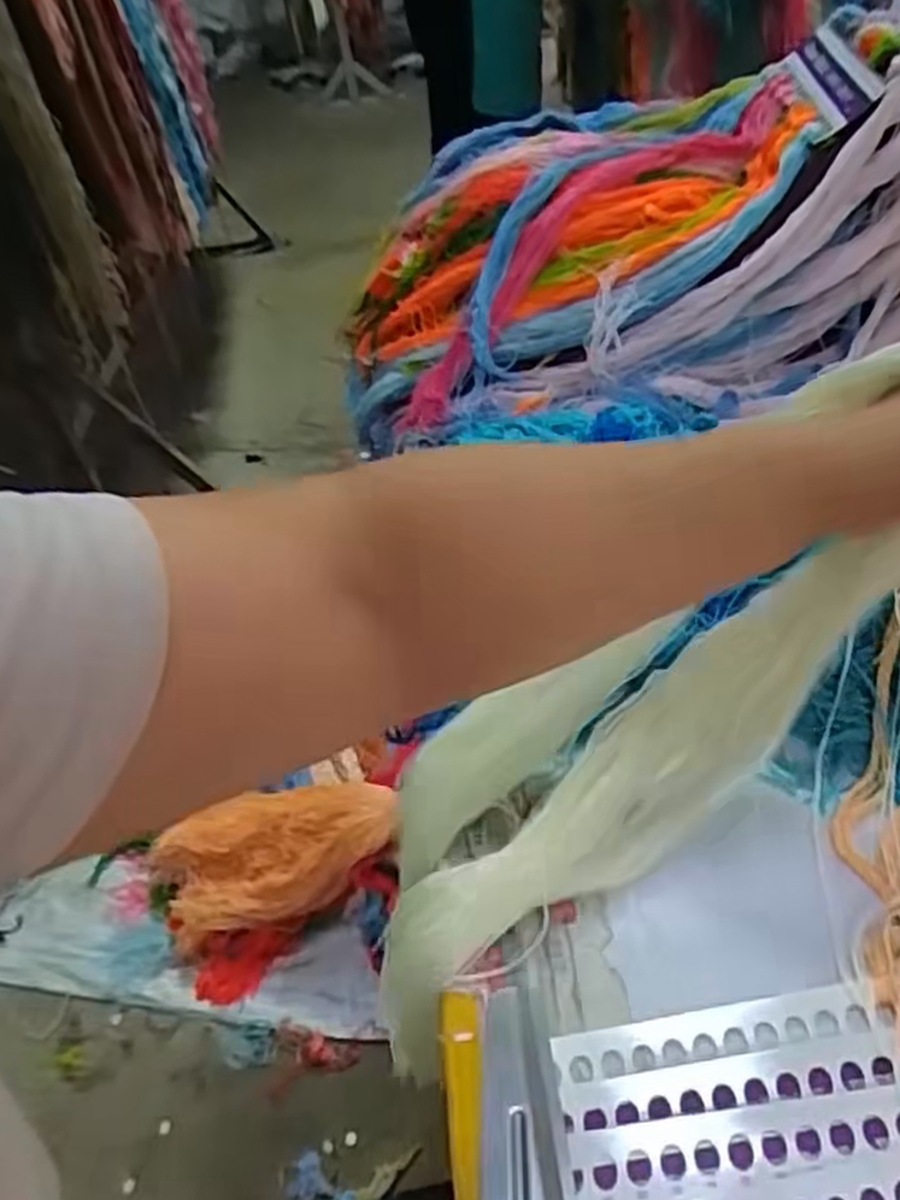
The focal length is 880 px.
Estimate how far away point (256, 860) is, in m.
1.022
